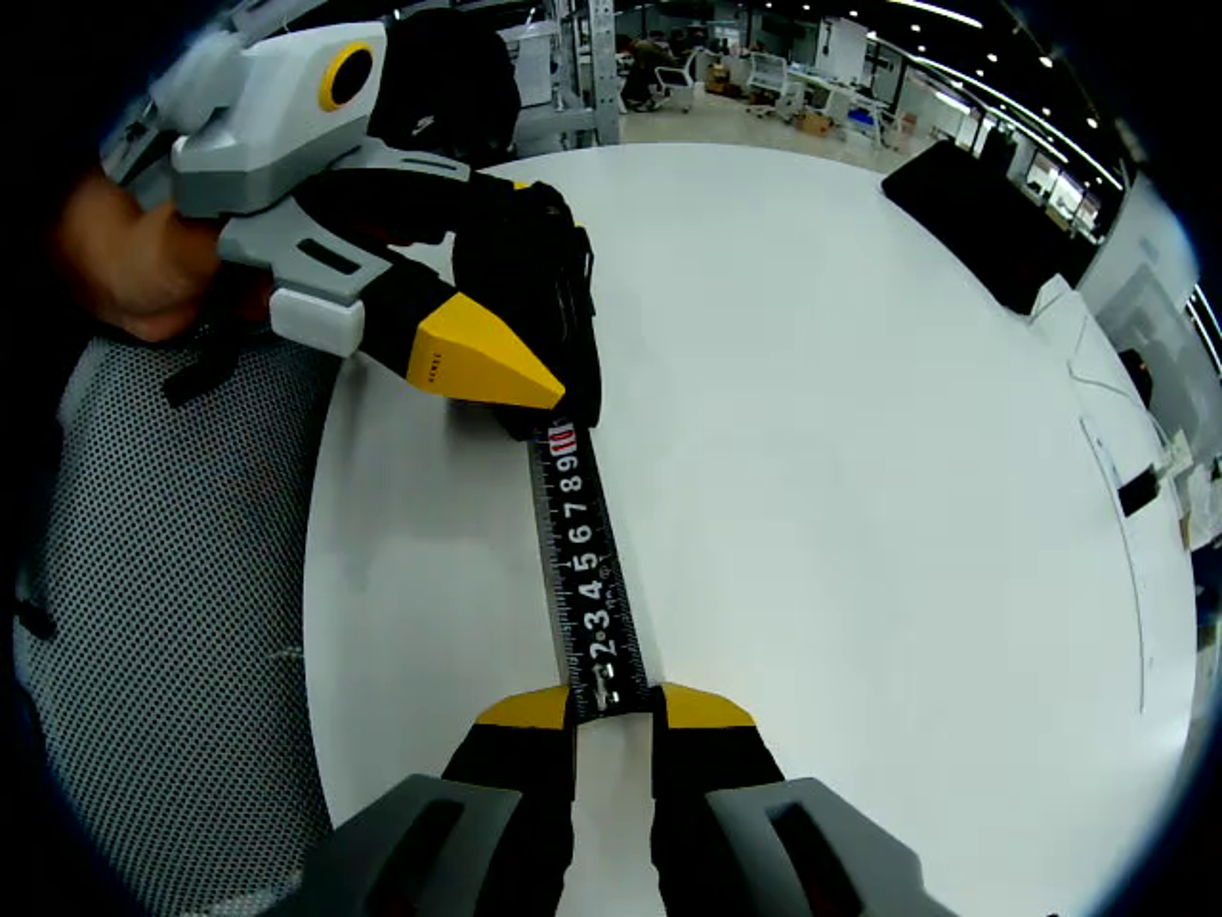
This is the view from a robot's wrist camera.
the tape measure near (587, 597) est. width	23 mm
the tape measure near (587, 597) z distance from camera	117 mm
